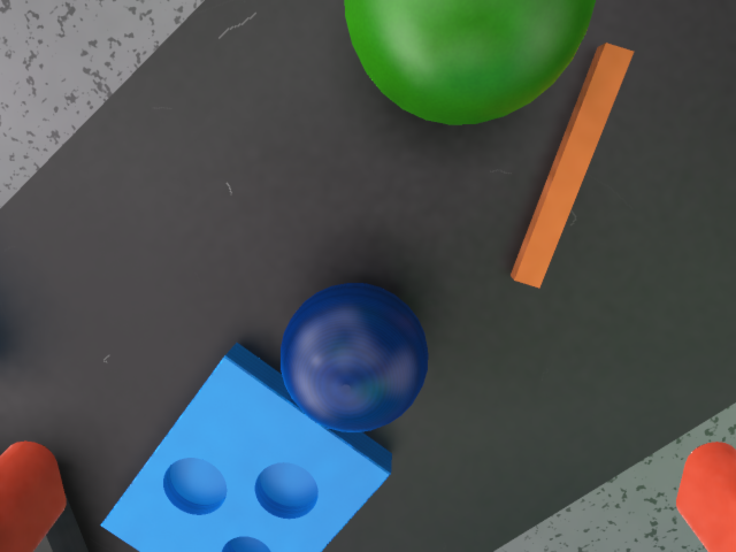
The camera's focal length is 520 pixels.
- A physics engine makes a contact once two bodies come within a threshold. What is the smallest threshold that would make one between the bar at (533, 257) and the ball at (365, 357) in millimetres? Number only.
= 32
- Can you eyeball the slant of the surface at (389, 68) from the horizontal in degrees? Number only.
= 62
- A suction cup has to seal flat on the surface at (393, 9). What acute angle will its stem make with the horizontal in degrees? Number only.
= 53
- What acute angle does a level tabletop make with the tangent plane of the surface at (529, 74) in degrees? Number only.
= 51
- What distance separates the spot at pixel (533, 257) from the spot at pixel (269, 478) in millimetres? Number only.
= 116
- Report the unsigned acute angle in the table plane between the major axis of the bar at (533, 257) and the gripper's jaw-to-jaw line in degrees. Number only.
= 73
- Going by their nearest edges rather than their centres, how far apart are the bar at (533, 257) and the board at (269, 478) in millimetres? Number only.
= 74
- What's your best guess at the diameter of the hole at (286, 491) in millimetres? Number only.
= 22
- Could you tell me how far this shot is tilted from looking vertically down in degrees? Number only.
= 14
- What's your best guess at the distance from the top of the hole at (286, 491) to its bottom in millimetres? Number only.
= 6
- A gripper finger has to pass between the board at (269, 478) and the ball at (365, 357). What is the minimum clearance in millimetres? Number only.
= 10
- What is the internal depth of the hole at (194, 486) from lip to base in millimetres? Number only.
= 5
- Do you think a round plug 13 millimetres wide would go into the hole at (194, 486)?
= Yes.
